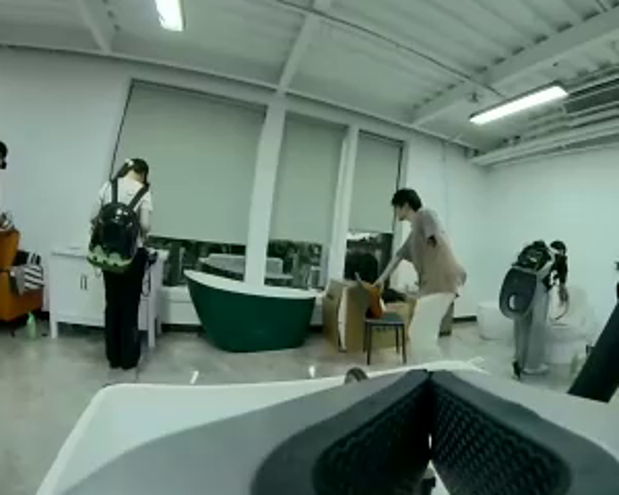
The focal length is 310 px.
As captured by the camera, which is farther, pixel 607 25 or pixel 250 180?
pixel 250 180

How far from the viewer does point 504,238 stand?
3697mm

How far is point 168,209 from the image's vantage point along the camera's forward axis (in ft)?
11.062

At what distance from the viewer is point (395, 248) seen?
3958 mm

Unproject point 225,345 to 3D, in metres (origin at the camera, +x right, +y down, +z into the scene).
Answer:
(-0.771, 0.872, 2.903)

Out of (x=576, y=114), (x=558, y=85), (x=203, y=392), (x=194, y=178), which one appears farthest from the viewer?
(x=194, y=178)

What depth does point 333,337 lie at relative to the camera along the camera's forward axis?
3.161 m

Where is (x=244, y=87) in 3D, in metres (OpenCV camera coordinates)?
(-0.795, -1.726, 3.337)

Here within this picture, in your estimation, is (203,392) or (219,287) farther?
(219,287)

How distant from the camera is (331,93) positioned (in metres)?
3.310

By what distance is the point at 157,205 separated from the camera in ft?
10.941

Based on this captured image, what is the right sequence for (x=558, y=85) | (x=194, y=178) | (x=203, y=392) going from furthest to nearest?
(x=194, y=178), (x=558, y=85), (x=203, y=392)

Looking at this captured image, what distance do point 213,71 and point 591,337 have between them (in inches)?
188.16

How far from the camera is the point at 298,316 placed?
119.13 inches

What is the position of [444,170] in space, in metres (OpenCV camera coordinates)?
(1.817, -1.079, 3.918)

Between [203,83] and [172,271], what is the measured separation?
1988 mm

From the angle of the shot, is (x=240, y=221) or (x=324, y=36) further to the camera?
(x=240, y=221)

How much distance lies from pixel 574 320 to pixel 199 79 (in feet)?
15.290

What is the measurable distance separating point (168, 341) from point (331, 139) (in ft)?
9.166

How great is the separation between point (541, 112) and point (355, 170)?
2398 millimetres

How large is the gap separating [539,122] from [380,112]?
2.004m

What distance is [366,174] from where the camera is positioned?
3821 millimetres

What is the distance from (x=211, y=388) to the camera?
3.454ft
